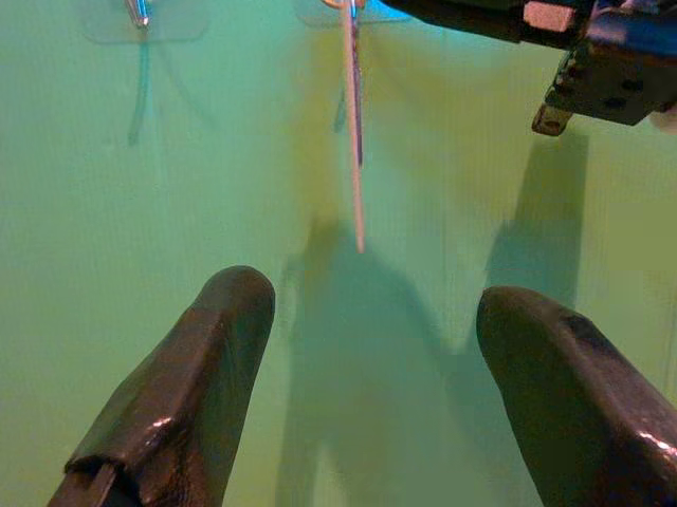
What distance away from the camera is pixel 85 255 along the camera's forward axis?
207 millimetres

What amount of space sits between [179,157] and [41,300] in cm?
9.9

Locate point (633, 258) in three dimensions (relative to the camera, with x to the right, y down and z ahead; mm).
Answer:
(148, 2, 218)

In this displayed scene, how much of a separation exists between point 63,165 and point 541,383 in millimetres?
214

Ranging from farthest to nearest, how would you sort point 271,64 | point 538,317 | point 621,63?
point 271,64 → point 621,63 → point 538,317

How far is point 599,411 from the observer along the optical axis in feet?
0.205

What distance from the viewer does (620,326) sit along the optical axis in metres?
0.226

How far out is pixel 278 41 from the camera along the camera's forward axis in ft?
0.632

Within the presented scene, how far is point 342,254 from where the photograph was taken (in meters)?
0.212

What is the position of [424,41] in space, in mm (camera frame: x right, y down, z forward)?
(37, -96, 193)

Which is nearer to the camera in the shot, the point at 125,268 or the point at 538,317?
the point at 538,317

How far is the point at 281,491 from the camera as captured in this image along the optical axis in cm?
23.9

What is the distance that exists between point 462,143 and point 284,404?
0.524 feet

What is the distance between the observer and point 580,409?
2.61 inches

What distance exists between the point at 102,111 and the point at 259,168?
75 millimetres

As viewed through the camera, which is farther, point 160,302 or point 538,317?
point 160,302

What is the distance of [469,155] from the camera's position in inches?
8.01

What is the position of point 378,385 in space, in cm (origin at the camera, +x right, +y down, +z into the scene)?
(1.9, 6.9, 22.7)

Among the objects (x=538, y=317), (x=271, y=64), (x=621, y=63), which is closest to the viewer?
(x=538, y=317)

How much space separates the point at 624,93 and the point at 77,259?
228 millimetres

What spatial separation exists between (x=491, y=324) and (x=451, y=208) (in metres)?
0.116

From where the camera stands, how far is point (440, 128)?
201 millimetres
